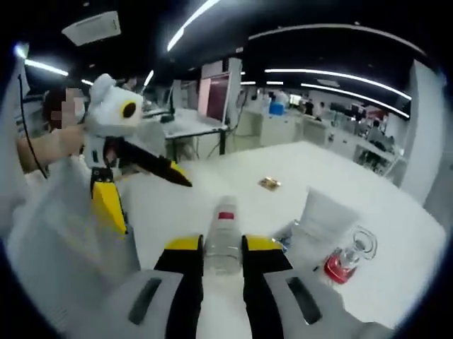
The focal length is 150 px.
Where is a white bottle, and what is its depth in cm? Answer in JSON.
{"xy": [222, 245], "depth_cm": 9.5}
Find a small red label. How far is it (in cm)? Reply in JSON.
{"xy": [224, 215], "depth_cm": 12.8}
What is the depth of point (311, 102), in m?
3.766
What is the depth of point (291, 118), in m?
2.431
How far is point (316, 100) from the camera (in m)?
3.647
